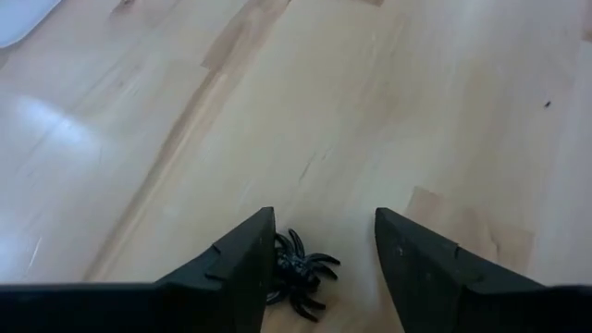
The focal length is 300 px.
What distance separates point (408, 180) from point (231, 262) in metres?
0.077

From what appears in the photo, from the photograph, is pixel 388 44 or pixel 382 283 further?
pixel 388 44

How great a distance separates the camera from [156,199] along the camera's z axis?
0.120 m

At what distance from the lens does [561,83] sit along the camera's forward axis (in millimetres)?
123

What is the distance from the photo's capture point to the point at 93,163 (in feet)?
0.421

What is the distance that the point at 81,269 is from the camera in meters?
0.113

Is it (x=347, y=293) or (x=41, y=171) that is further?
(x=41, y=171)

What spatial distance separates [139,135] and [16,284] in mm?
72

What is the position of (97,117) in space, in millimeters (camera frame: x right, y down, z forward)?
(-92, -24, 136)

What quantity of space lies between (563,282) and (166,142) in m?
0.157

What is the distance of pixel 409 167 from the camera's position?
0.117m

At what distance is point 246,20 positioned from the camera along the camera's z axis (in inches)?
5.82

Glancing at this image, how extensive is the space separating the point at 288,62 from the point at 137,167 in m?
0.081

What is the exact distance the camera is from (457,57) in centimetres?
13.1

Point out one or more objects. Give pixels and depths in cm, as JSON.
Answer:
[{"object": "black spider trinket", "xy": [301, 274], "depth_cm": 10.5}]

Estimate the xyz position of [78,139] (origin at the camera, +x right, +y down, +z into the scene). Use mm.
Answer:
(-99, -13, 133)

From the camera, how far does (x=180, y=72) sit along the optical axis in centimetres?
14.1
